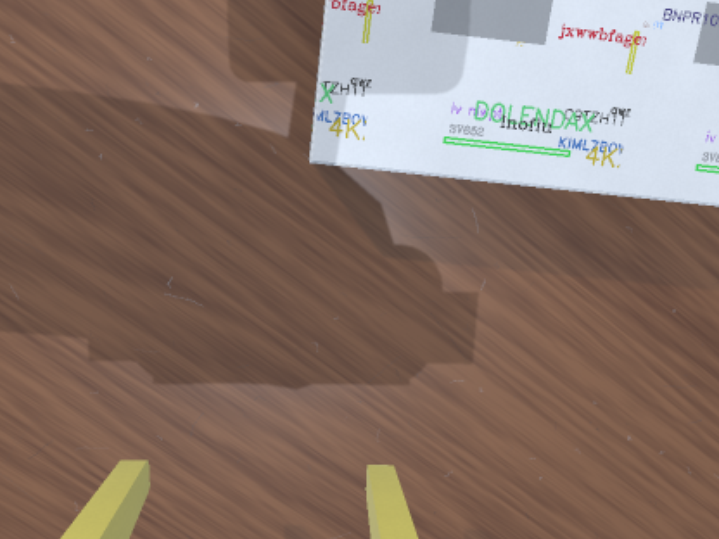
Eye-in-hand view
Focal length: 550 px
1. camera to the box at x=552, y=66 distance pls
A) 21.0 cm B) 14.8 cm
B)
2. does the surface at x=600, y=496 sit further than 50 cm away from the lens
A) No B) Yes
A)
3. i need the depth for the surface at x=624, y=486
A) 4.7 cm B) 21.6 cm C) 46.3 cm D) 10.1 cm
B)
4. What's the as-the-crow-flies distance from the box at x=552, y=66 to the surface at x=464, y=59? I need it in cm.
2.3 cm
